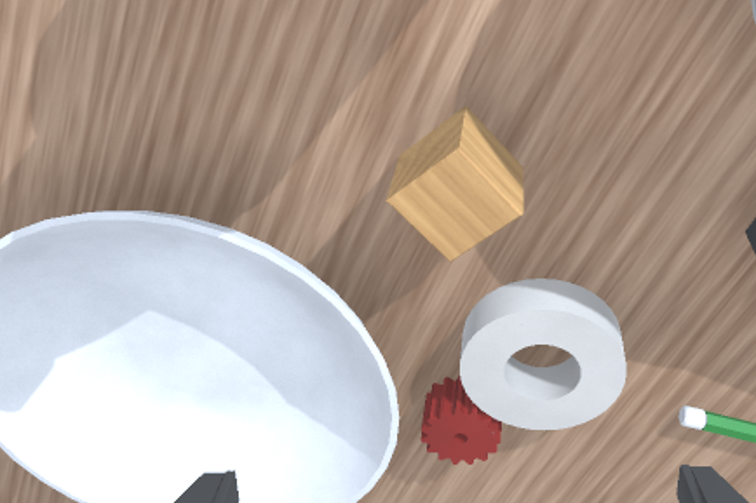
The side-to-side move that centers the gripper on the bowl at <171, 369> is 5 inches to the left.
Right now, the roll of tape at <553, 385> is 7 inches from the gripper tips.
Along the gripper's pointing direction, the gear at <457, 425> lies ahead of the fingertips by 6 inches.
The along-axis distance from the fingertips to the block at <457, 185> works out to 5 inches.
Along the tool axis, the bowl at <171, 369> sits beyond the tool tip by 7 inches.
